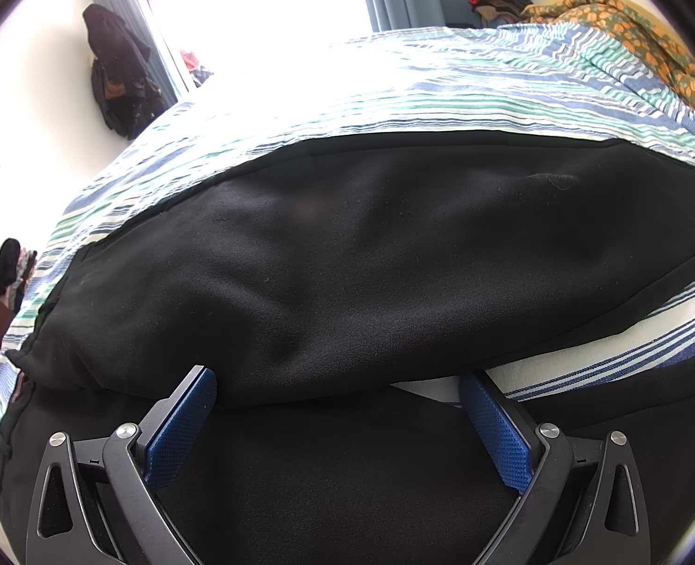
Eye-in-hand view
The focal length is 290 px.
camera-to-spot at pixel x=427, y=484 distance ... 3.3 inches.
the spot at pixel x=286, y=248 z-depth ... 5.9 inches.
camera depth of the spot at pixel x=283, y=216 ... 6.5 inches.
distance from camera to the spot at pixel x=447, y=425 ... 4.0 inches.
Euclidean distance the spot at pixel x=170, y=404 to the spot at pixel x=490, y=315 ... 4.9 inches.
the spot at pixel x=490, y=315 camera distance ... 4.1 inches.
